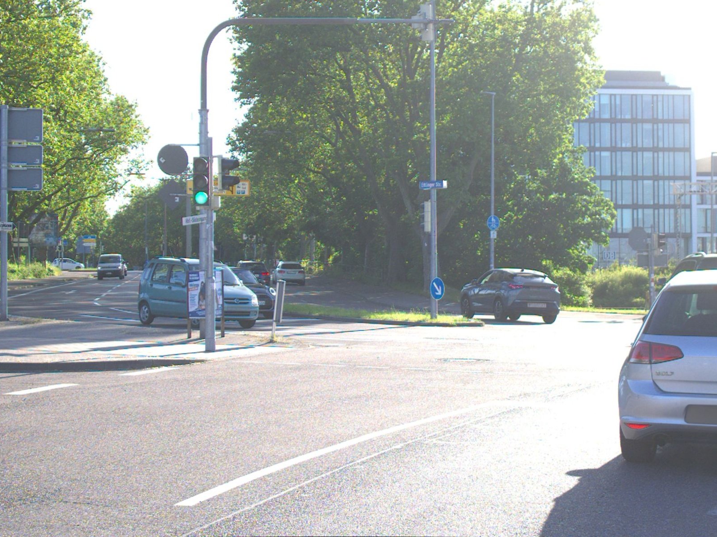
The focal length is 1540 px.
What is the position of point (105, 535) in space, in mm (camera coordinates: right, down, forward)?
(-1366, 1433, 8267)

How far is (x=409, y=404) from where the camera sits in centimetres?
1580

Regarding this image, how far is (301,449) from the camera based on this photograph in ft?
39.3

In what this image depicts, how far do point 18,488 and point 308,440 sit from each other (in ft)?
10.1

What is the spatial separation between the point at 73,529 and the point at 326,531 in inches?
55.0

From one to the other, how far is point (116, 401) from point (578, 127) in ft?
179

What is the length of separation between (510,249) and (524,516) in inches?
2392

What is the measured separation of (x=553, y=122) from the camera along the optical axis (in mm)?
67613

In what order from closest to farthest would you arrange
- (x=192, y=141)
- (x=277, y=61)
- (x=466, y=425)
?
1. (x=466, y=425)
2. (x=192, y=141)
3. (x=277, y=61)

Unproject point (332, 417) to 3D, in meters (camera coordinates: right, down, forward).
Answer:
(-0.25, 1.39, 14.35)

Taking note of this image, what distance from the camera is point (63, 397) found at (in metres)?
16.4

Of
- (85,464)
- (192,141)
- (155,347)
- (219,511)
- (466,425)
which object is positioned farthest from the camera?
(192,141)

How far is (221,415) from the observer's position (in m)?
14.5

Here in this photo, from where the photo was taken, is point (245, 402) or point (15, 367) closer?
point (245, 402)

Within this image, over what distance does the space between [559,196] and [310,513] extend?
62698 millimetres

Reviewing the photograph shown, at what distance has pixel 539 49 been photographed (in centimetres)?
6557

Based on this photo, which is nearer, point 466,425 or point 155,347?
point 466,425

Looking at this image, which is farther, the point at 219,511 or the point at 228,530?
the point at 219,511

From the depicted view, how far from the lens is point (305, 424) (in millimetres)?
13672

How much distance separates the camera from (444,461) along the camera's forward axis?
1122 centimetres

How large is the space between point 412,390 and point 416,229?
59211 millimetres

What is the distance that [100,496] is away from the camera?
9.54 metres

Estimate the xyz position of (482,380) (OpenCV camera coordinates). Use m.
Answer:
(1.52, 1.37, 18.89)
